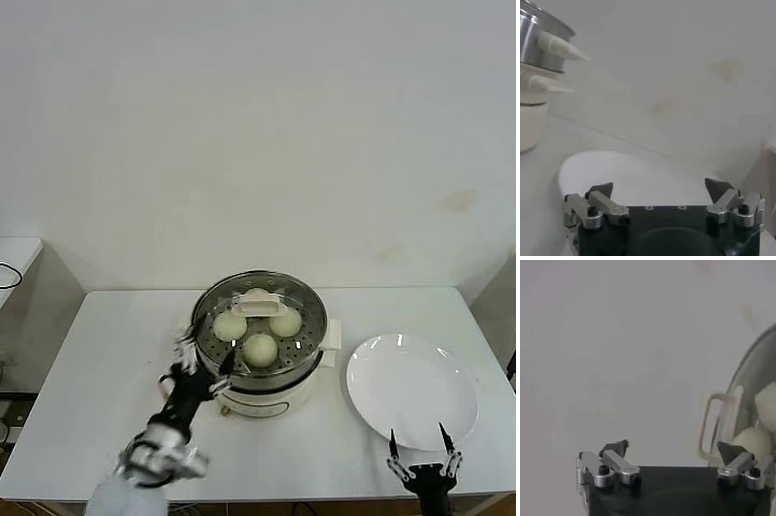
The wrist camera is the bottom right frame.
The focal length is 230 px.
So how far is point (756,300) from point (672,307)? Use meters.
~0.254 meters
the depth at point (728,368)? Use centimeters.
Maybe 60.7 centimeters.
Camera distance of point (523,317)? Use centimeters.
Its depth is about 64.5 centimeters.
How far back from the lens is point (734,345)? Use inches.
Looks like 24.4 inches.
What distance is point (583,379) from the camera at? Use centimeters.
61.4 centimeters, roughly.
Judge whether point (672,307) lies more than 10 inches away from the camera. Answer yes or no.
yes
